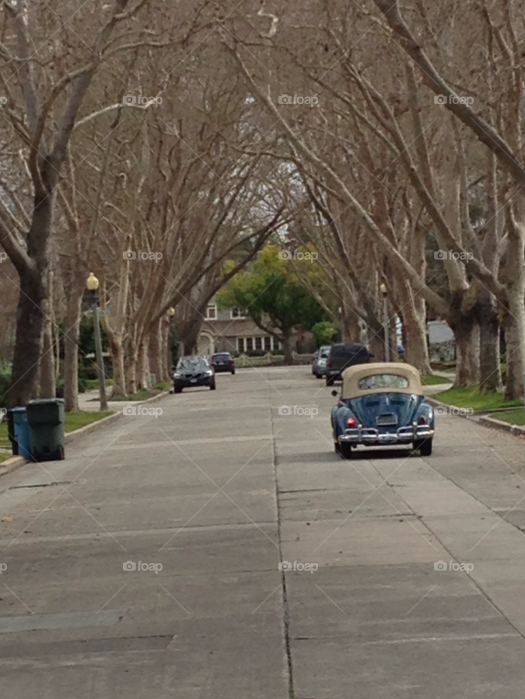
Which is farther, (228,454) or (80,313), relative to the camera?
(80,313)

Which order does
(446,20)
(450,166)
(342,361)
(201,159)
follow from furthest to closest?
(342,361), (201,159), (450,166), (446,20)

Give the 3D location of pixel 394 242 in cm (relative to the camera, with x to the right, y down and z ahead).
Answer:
(460, -371, 5117)

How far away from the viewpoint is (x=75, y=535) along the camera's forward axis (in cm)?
1665

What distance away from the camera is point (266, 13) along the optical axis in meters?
38.0

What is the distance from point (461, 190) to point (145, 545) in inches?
1098

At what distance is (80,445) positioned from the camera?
33.9m

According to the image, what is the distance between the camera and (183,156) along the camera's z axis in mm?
55565

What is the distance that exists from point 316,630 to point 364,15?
2690 cm

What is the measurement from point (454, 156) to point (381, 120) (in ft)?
9.00

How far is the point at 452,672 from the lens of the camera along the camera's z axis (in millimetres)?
8739

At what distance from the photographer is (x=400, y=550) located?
549 inches

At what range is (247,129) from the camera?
56.4m

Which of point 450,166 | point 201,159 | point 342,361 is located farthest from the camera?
point 342,361

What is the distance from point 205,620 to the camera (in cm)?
1092

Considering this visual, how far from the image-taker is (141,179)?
2065 inches

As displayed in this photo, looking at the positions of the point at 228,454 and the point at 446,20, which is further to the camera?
the point at 446,20

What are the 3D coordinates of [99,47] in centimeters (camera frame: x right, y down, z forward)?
(-326, -604, 2949)

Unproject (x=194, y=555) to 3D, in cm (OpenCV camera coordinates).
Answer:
(-67, 202, 1441)

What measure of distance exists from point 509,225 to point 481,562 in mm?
25542

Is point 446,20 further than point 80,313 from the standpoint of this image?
No

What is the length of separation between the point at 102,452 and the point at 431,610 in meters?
20.5

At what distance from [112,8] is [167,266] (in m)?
26.5
